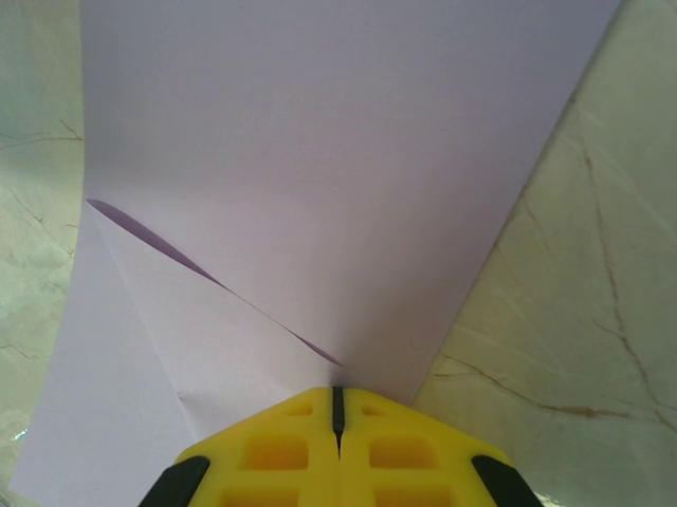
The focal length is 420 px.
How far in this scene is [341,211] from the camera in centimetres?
7.7

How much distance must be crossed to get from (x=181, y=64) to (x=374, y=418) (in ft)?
0.255

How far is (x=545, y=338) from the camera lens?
6.7cm

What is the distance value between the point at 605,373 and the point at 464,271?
2.6cm

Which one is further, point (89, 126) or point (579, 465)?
point (89, 126)

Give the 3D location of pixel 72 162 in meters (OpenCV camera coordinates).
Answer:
(-0.070, -0.025, 0.110)

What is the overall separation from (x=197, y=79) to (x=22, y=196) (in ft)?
0.281

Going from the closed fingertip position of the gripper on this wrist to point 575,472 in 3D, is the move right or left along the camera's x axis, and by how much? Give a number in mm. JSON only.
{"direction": "right", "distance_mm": 41}

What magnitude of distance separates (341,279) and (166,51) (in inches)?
2.28

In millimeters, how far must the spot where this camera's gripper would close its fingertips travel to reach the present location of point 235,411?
37

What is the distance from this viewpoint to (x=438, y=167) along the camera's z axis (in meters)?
0.066

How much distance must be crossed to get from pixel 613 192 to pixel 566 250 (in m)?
0.010

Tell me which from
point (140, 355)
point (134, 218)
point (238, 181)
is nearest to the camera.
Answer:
point (238, 181)

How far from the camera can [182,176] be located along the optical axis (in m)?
0.093

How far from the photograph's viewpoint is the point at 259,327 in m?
0.098

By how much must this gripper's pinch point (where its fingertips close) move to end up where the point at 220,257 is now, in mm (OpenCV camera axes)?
(-28, -35, 3)

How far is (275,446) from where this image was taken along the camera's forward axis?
0.071 metres

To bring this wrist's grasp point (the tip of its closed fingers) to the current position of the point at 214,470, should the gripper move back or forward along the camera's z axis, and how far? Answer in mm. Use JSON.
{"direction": "back", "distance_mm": 32}

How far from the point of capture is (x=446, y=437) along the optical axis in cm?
6.8

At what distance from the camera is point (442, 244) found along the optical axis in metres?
0.070

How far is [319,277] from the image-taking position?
0.084m

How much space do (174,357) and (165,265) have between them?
0.098ft

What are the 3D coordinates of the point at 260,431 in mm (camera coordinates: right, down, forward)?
(-13, 30, 71)

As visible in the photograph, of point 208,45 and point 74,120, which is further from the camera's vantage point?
point 74,120

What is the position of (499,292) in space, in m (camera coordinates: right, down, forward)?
(0.027, 0.006, 0.068)

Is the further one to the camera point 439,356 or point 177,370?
point 177,370

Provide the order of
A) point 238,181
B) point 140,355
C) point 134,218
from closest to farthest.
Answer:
point 238,181
point 134,218
point 140,355
